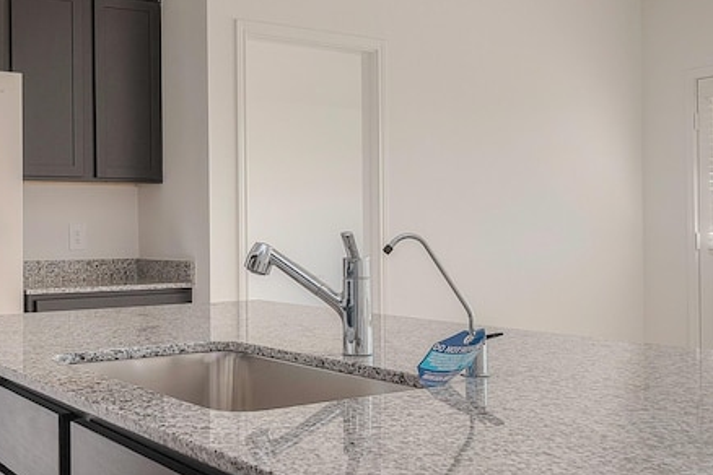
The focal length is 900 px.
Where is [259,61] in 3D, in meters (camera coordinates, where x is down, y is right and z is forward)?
(-1.02, -0.56, 5.15)

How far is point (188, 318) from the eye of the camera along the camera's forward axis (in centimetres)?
237

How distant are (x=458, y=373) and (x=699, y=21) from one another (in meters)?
4.73

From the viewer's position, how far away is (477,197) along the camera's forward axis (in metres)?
4.99

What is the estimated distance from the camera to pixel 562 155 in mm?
5394

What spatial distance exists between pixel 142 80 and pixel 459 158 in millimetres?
1761

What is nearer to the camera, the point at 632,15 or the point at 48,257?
the point at 48,257

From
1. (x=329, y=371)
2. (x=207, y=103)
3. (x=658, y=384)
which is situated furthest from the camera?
(x=207, y=103)

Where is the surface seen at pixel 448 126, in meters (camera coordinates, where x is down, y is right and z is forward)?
(-0.60, 0.50, 4.86)

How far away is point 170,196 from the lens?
4.20 metres

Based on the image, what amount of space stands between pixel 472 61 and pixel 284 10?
1253 millimetres

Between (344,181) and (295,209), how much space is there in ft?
1.39

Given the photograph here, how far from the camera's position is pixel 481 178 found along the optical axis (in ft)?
16.4

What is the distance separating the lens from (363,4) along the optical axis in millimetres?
4507

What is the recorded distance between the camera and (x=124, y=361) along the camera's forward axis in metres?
1.81

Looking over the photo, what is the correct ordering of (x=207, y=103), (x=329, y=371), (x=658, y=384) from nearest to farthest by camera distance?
(x=658, y=384), (x=329, y=371), (x=207, y=103)

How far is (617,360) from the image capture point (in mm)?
1671

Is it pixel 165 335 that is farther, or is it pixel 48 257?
pixel 48 257

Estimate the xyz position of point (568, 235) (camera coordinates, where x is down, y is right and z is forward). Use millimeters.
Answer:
(-15, 1270, 5427)

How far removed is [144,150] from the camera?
13.7 ft

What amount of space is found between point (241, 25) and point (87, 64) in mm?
721

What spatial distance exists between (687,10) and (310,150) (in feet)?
8.11

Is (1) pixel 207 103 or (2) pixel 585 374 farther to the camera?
(1) pixel 207 103
